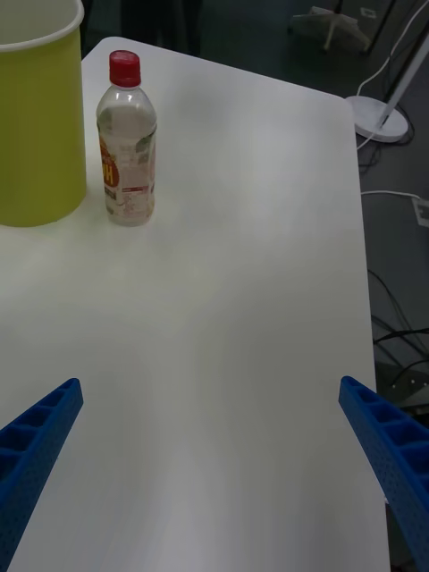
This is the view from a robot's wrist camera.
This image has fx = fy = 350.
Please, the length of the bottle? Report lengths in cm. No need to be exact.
21
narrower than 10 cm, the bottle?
Yes.
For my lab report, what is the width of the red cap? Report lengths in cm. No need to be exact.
3
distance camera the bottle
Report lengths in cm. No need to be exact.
37
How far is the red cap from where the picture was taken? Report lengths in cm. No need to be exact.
34
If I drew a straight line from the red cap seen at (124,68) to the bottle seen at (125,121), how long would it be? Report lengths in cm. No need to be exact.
5
